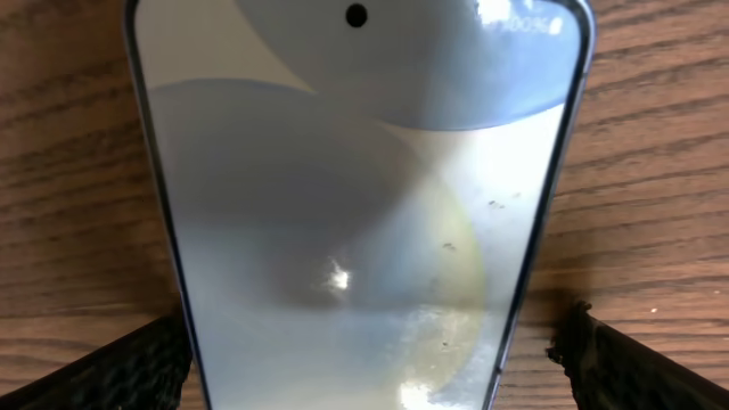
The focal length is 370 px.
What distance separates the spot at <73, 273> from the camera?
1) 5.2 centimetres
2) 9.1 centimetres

2

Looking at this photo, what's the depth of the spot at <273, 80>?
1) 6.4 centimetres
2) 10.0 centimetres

1

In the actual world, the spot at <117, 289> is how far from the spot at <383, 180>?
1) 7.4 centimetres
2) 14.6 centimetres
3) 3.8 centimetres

1

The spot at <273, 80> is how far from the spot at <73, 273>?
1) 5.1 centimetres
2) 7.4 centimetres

2

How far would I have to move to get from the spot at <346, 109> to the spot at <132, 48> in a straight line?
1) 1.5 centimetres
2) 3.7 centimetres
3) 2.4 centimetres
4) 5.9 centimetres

2

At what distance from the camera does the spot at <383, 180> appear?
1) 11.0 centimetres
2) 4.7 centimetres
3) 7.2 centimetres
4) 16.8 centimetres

3

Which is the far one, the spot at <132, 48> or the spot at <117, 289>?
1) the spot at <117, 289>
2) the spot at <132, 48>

1

